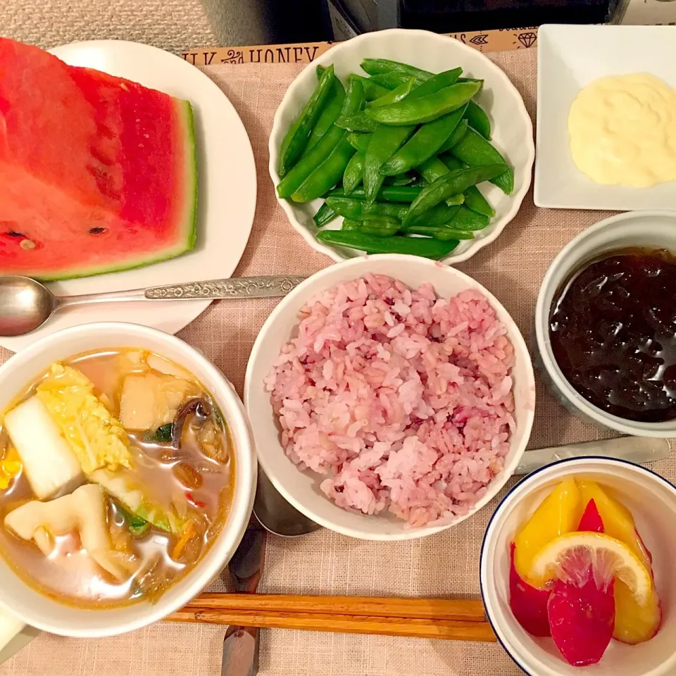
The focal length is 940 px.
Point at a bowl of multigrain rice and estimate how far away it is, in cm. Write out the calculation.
Location: (390, 398)
Edge pixels: (251, 417), (531, 377)
Size in pixels = √((531 − 251)² + (417 − 377)²) = 283 px
True size ≈ 12.0 cm
Depth = focal length × true size ÷ size in pixels = 940 × 12.0 ÷ 283 = 39.9 cm
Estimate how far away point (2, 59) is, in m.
0.38
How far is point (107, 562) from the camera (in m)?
0.37
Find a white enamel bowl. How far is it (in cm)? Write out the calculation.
Location: (310, 480)
Edge pixels: (280, 491), (472, 279)
Size in pixels = √((472 − 280)² + (491 − 279)²) = 286 px
True size ≈ 12.2 cm
Depth = focal length × true size ÷ size in pixels = 940 × 12.2 ÷ 286 = 40.1 cm
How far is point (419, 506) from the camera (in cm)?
38.7
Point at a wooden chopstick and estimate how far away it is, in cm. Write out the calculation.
Location: (344, 613)
Edge pixels: (175, 613), (488, 624)
Size in pixels = √((488 − 175)² + (624 − 613)²) = 313 px
True size ≈ 13.6 cm
Depth = focal length × true size ÷ size in pixels = 940 × 13.6 ÷ 313 = 40.8 cm
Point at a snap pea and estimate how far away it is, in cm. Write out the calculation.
Location: (389, 243)
Edge pixels: (317, 236), (453, 248)
Size in pixels = √((453 − 317)² + (248 − 236)²) = 137 px
True size ≈ 6.3 cm
Depth = focal length × true size ÷ size in pixels = 940 × 6.3 ÷ 137 = 43.2 cm
